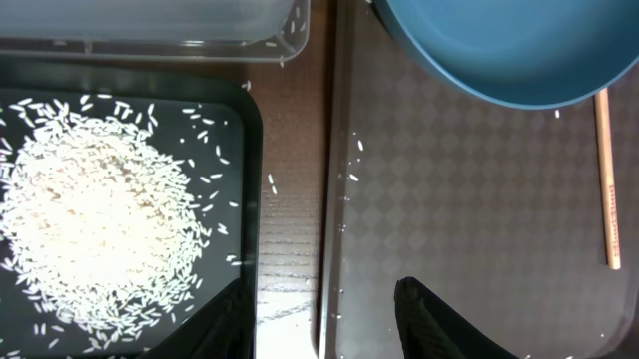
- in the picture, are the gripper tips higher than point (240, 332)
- Yes.
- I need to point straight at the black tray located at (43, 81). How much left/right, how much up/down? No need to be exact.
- Left by 0.15 metres / up by 0.04 metres.
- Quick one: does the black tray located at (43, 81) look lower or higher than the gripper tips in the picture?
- Higher.
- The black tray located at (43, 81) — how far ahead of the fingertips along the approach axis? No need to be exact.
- 0.11 metres.
